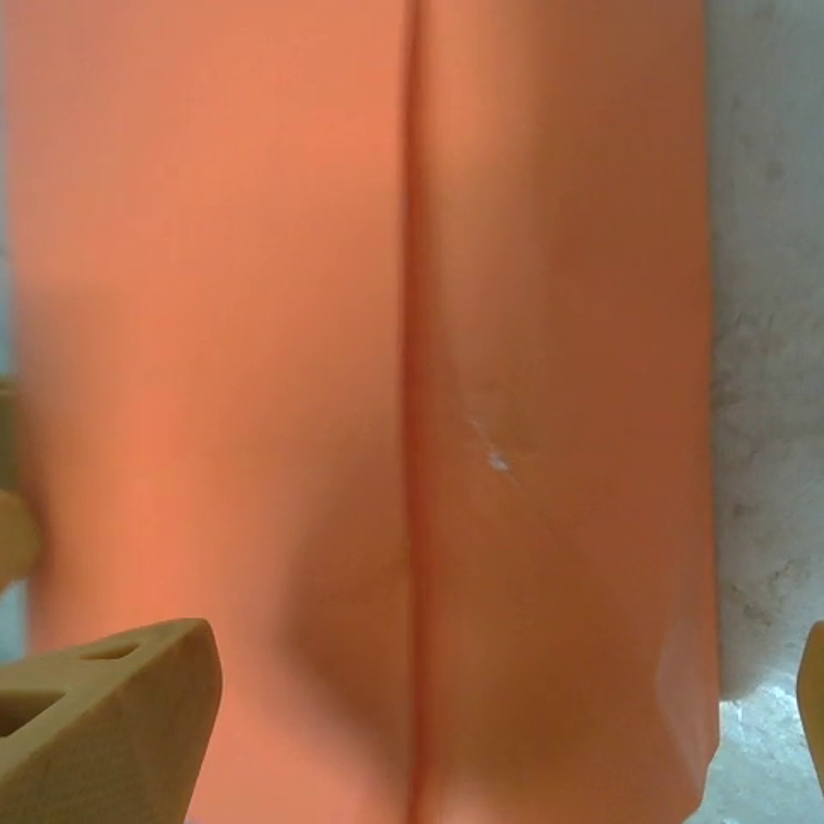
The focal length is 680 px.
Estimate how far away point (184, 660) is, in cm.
8.7
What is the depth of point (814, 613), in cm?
13.1
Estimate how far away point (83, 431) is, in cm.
13.8
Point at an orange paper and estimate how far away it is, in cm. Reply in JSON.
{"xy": [361, 261], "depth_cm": 10.0}
